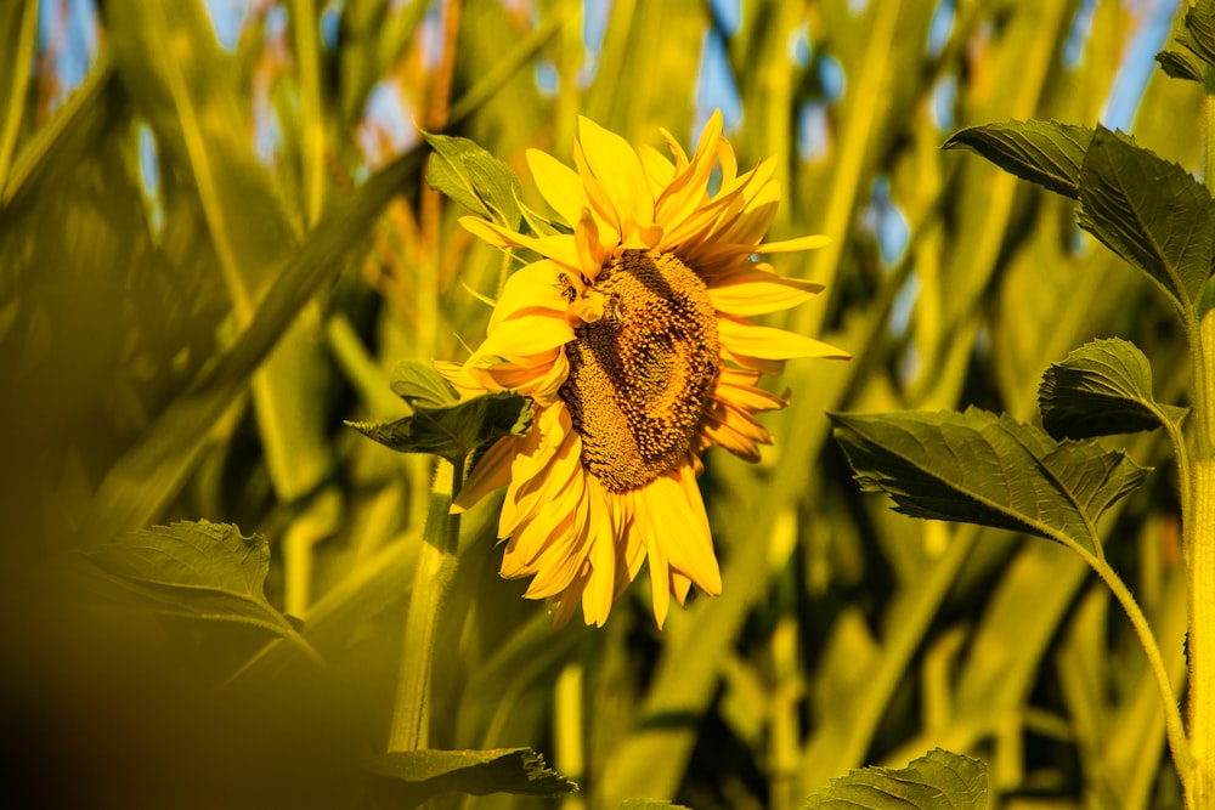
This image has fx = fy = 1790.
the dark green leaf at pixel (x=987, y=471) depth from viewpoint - 57.5 cm
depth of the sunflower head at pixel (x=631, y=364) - 65.2 cm
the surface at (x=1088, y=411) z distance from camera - 60.3 cm
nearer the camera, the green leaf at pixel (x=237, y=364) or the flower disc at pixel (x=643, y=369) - the flower disc
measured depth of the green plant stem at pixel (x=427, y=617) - 58.2 cm
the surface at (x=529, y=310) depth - 61.2 cm
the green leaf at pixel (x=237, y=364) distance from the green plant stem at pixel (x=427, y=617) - 27.7 cm
